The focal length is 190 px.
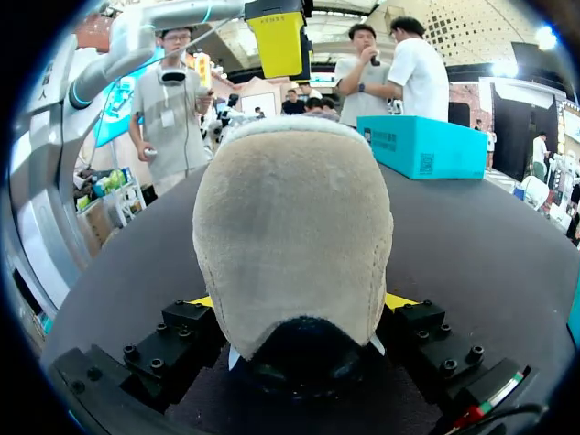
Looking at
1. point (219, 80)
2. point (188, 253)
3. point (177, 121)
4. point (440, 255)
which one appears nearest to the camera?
point (440, 255)

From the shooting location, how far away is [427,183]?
0.324 meters

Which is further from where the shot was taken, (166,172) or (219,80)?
(219,80)

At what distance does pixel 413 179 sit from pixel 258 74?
759.8 centimetres

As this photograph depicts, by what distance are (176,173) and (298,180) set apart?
3.477 feet

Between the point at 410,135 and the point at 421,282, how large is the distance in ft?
1.083

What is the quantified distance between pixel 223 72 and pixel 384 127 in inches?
302.77

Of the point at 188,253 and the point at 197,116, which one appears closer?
the point at 188,253

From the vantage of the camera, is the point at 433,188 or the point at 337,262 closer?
the point at 337,262

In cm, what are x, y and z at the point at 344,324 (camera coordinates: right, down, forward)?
(1.8, 3.7, 5.7)

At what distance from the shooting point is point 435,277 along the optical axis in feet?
0.416

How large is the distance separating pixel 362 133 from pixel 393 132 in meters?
0.208

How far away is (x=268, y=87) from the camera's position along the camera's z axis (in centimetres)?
568.3

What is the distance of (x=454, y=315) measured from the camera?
8.9 cm

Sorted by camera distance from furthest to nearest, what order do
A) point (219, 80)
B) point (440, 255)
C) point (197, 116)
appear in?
point (219, 80) > point (197, 116) > point (440, 255)

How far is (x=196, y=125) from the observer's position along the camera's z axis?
3.087ft

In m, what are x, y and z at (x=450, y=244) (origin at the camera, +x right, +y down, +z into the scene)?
(0.176, 0.029, 0.157)

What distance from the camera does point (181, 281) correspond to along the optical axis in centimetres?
16.5

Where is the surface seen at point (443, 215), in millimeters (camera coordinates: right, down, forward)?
(218, -5, 211)

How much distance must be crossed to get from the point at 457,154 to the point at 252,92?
7.089m

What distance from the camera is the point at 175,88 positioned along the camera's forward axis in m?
0.751

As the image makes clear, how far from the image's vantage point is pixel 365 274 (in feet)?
0.185

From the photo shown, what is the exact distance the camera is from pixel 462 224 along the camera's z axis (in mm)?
184
